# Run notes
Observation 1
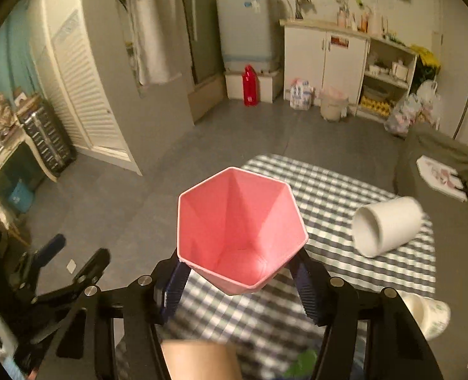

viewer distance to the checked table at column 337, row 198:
29.2 centimetres
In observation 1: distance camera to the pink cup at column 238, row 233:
15.4 centimetres
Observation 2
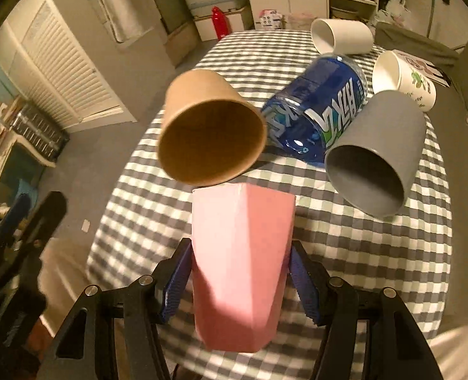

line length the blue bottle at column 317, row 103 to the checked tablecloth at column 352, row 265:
12.5 centimetres
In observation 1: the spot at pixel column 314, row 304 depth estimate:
6.3 centimetres
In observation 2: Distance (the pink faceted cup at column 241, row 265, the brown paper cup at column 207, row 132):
16.2 centimetres
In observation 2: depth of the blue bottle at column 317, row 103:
12.0 centimetres
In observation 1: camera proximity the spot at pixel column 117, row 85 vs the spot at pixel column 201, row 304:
the spot at pixel column 201, row 304
